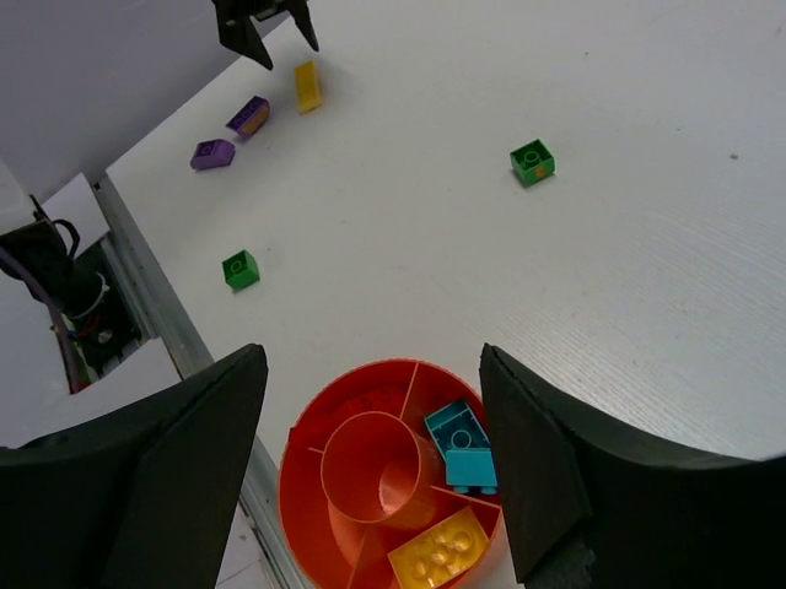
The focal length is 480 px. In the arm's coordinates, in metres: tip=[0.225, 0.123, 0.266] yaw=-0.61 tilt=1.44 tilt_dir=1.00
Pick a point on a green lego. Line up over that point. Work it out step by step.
Green lego: pixel (533, 160)
Spot straight below the gripper: (468, 463)
Gap right in the picture ~ 0.073 m
Gap up in the picture ~ 0.302 m
Picture right, in the arm's axes = (cos(yaw), sin(yaw)) = (cos(-0.61), sin(-0.61)) = (0.820, -0.573)
Picture up, in the arm's axes = (-sin(yaw), cos(yaw)) = (0.573, 0.820)
Move = gap right * picture right + gap up * picture up = 0.073 * (0.820, -0.573) + 0.302 * (0.573, 0.820) = (0.233, 0.206) m
Target = tip + move = (0.225, 0.123) + (0.233, 0.206) = (0.458, 0.329) m
Distance to move = sqrt(0.233**2 + 0.206**2) = 0.311 m
Lined up to begin with (within 0.02 m)? 0.311 >= 0.02, so no
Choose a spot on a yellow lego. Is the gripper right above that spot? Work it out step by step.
Yellow lego: pixel (451, 546)
Spot straight below the gripper: (468, 463)
Gap right in the picture ~ -0.023 m
Gap up in the picture ~ -0.038 m
Picture right, in the arm's axes = (cos(yaw), sin(yaw)) = (cos(-0.61), sin(-0.61)) = (0.820, -0.573)
Picture up, in the arm's axes = (-sin(yaw), cos(yaw)) = (0.573, 0.820)
Move = gap right * picture right + gap up * picture up = -0.023 * (0.820, -0.573) + (-0.038) * (0.573, 0.820) = (-0.041, -0.018) m
Target = tip + move = (0.225, 0.123) + (-0.041, -0.018) = (0.184, 0.105) m
Distance to move = sqrt((-0.041)**2 + (-0.018)**2) = 0.045 m
Lined up (within 0.02 m)? 0.045 >= 0.02, so no
